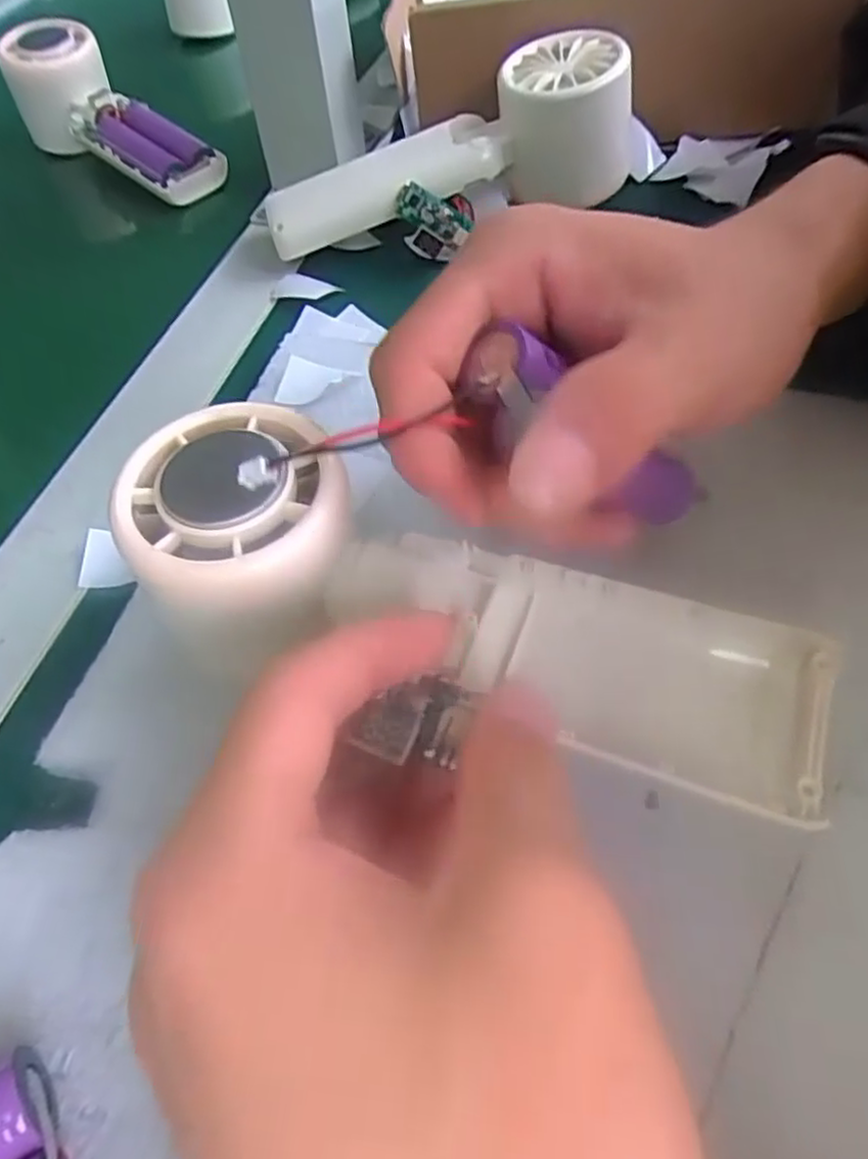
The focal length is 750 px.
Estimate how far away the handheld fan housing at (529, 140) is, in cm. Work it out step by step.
Endpoints: (268, 196), (631, 131)
Physical size: about 16.2 cm
Size in the image = sqrt((631 - 268)^2 + (196 - 131)^2) = 369 px
Distance = focal length * physical size / size in the image = 750 * 16.2 / 369 = 32.9 cm
